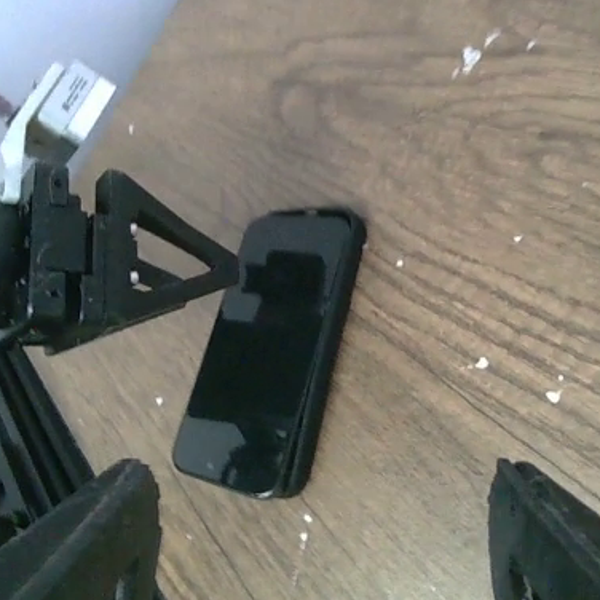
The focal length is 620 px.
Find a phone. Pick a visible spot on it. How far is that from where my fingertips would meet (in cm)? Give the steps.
Where the fingertips would meet: at (324, 499), depth ≈ 9.5 cm
Phone: at (256, 410), depth ≈ 31.8 cm
Forward = object depth − fingertip depth = 31.8 − 9.5 = 22.3 cm
Right of the fingertips ≈ -3.1 cm
Down from the fingertips ≈ 3.5 cm
Total distance = √(forward² + right² + down²) = √(22.3² + (-3.1)² + 3.5²) = 22.8 cm
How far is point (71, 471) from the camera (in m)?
0.421
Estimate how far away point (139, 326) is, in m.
0.427
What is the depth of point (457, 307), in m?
0.280
